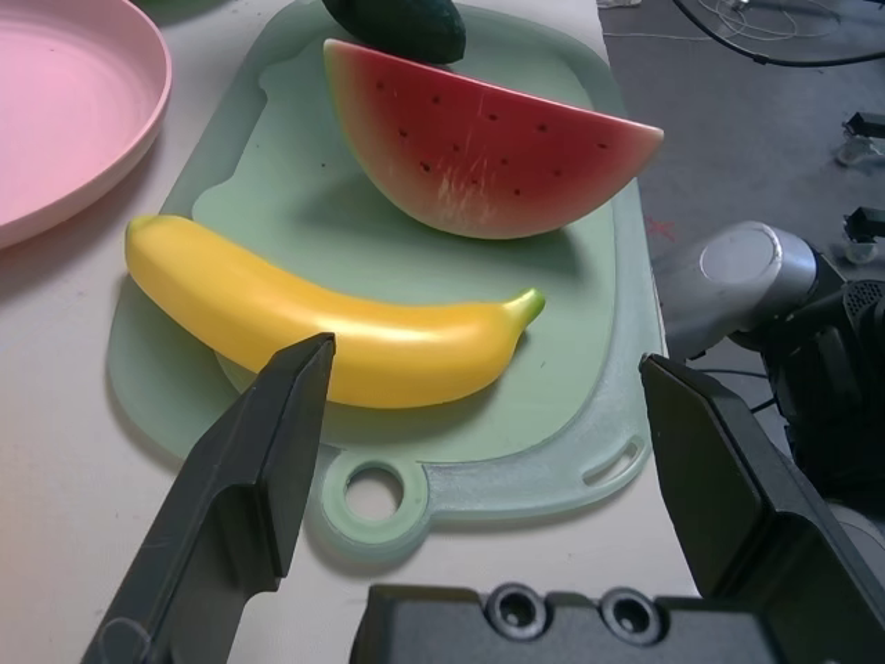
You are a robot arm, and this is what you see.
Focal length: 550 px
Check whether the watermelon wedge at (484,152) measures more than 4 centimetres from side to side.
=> yes
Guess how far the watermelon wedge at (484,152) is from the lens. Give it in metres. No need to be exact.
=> Its depth is about 0.21 metres.
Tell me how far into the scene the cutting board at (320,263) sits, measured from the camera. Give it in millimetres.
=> Roughly 227 millimetres from the viewpoint.
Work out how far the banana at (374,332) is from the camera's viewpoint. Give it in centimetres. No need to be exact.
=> It's 17 centimetres away.
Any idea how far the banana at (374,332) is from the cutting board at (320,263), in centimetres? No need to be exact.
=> 7 centimetres or so.
